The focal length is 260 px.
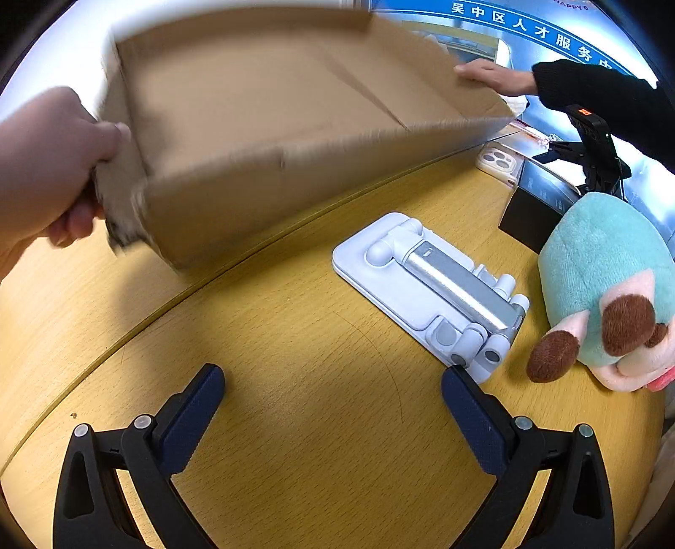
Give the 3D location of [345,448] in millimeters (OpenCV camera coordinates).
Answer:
(4, 62, 87)

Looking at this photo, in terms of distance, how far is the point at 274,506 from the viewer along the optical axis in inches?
2.79

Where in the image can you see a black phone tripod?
(591, 148)

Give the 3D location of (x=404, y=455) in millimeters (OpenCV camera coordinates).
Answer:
(27, 66, 84)

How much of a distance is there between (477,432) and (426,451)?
0.028m

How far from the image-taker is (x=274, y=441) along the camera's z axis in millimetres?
88

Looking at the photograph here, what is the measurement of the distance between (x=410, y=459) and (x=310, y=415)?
44mm

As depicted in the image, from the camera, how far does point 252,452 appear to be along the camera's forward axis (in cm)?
8.4

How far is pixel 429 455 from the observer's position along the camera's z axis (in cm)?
8.3

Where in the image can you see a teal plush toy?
[608, 287]

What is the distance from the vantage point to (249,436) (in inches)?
3.46

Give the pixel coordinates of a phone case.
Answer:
[500, 163]

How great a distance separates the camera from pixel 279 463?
3.24 inches

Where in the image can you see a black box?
(536,207)

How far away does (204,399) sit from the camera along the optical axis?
3.13 inches

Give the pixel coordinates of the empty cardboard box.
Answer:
(274,127)

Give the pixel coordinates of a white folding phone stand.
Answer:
[430,287]

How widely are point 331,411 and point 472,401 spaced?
5.4 cm

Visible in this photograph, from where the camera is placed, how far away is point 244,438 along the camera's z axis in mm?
87

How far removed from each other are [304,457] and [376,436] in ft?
0.097
